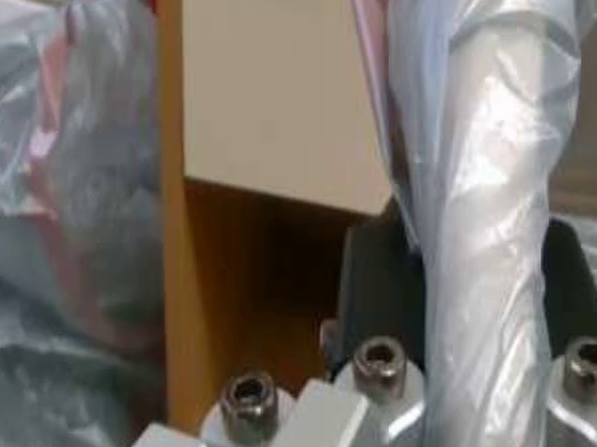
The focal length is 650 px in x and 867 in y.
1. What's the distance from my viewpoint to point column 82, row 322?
Somewhere near 46.2 centimeters.
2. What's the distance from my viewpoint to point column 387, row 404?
Somewhere near 9.7 centimeters.
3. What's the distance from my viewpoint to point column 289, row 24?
Somewhere near 32.5 centimeters.
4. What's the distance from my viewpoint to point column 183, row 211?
Somewhere near 38.5 centimeters.
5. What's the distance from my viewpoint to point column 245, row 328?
Somewhere near 58.0 centimeters.
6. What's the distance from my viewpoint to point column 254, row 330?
Somewhere near 59.3 centimeters.
